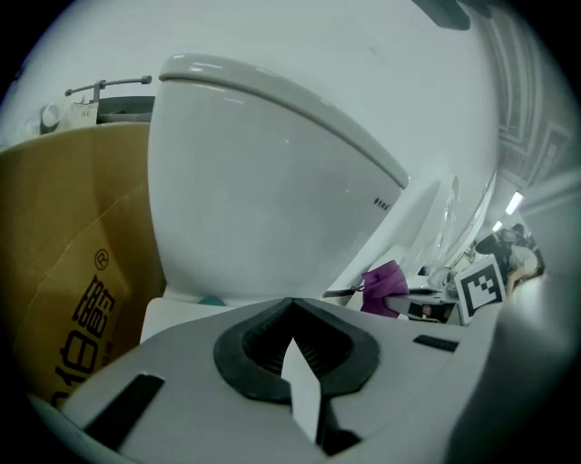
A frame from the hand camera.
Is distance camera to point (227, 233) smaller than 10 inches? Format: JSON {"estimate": true}
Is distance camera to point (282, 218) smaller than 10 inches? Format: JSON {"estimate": true}
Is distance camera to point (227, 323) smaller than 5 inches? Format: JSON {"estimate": true}
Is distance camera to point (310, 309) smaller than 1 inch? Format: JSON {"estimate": false}
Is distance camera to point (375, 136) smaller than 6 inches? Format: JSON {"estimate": false}
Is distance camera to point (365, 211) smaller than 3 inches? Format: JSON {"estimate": false}
